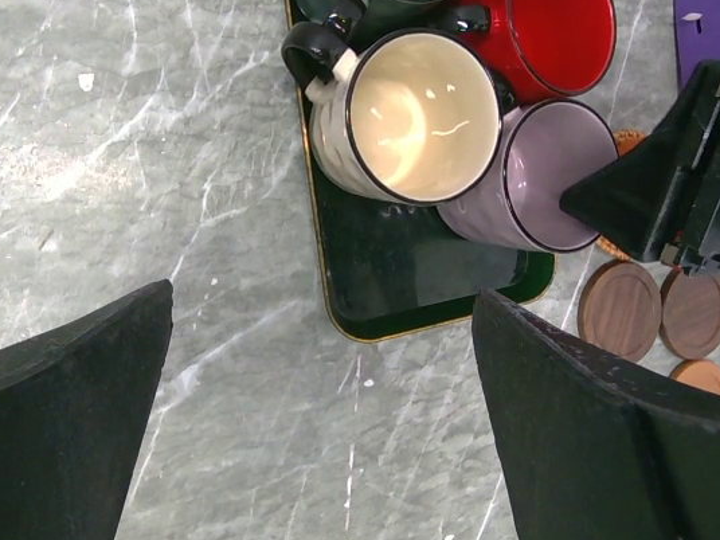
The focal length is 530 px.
1. How far forward must the end effector still travel before its fingertips draw even with the black tray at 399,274, in inches? Format: JSON
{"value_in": 5.1}
2. right of the claw: the mauve cup at 556,143? Format: JSON
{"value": true}
3. Quick check: fingertips to the red cup at 548,36, along the approach axis, how far, in inches? Format: JSON
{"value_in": 9.3}
4. is the gripper right of the red cup at 548,36
Format: JSON
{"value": false}
5. how far is the mauve cup at 556,143 in front of gripper along the direction its pointing
Give it in inches. Format: JSON
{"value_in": 7.2}
6. Align with the black tray: left or right? Format: JSON
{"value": "right"}
7. How far off are the gripper fingertips from the dark brown coaster at 619,304, in inches? Format: JSON
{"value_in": 14.7}
